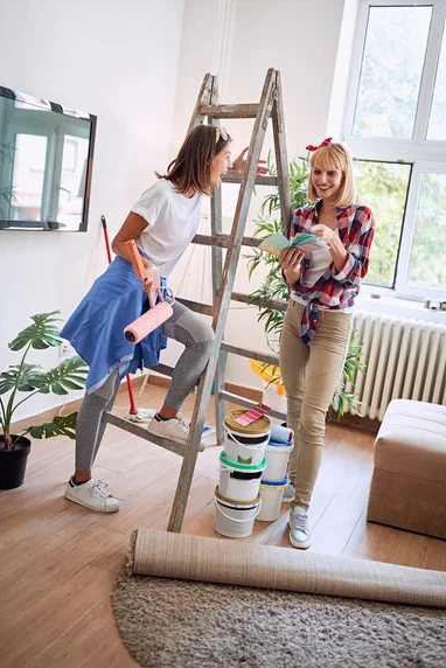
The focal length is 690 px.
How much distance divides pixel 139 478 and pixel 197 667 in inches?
50.9

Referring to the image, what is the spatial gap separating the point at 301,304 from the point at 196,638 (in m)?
1.33

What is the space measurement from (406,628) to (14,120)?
241cm

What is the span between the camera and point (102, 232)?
3.79 meters

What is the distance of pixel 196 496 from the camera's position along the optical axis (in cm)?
298

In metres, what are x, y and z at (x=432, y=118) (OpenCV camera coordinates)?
(1.28, -1.32, 4.22)

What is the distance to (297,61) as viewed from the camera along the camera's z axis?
164 inches

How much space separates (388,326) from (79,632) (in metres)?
2.67

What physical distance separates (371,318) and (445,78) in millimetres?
1526

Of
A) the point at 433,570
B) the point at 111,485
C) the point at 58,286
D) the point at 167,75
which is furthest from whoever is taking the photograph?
the point at 167,75

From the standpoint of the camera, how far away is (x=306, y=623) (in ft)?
6.93

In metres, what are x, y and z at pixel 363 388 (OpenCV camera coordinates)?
(0.85, 0.33, 4.19)

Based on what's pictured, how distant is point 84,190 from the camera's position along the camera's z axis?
345cm

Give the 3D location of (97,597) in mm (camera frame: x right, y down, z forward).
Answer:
(-382, 801, 2099)

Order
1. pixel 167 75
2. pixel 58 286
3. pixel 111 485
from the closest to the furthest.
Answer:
1. pixel 111 485
2. pixel 58 286
3. pixel 167 75

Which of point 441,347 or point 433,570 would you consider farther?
point 441,347

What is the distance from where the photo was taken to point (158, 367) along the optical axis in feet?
9.57

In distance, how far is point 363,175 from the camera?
174 inches

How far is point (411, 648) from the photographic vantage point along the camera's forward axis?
2.05m

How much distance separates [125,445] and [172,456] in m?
0.25

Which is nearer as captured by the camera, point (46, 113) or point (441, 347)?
point (46, 113)

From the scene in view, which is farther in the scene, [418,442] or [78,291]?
[78,291]

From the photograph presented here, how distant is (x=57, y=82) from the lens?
3.20 meters
